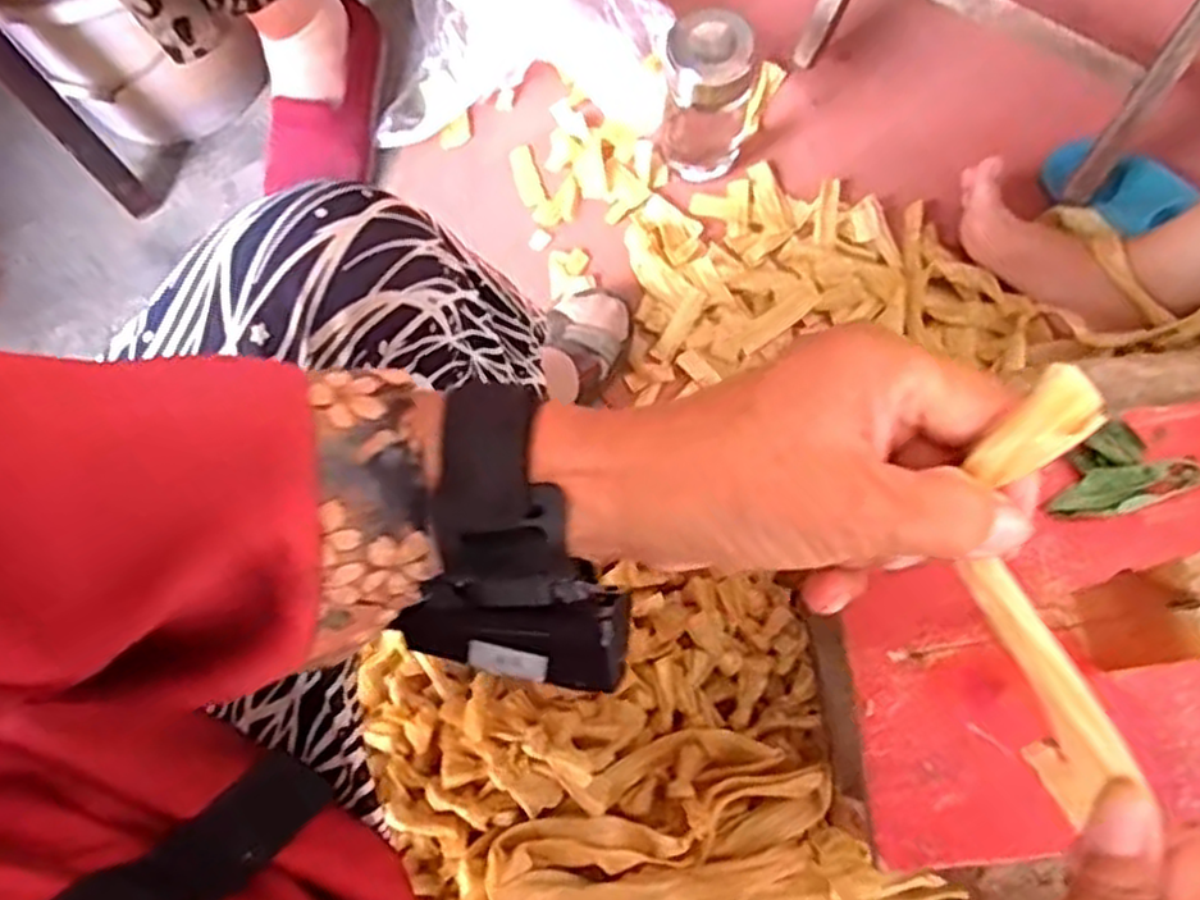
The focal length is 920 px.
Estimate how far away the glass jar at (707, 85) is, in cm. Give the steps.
Endpoints: (715, 7), (701, 184)
Physical size ≈ 15.7 cm
Apparent size = √((715 − 701)² + (184 − 7)²) = 178 px
Distance = focal length × physical size ÷ apparent size = 920 × 15.7 ÷ 178 = 81.1 cm
